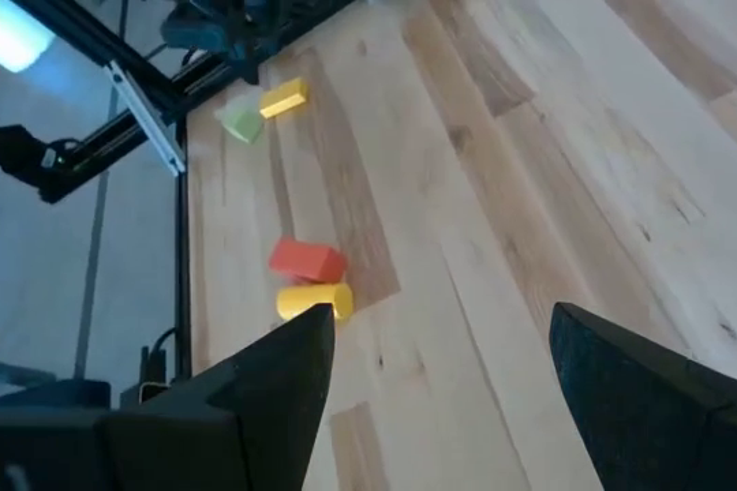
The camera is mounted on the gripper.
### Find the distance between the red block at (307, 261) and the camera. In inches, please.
15.2 inches

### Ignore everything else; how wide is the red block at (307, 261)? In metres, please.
0.034 metres

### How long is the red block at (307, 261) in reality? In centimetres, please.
7.0 centimetres

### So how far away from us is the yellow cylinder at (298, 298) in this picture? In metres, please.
0.379 metres

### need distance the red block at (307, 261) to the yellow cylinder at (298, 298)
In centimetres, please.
3.3 centimetres

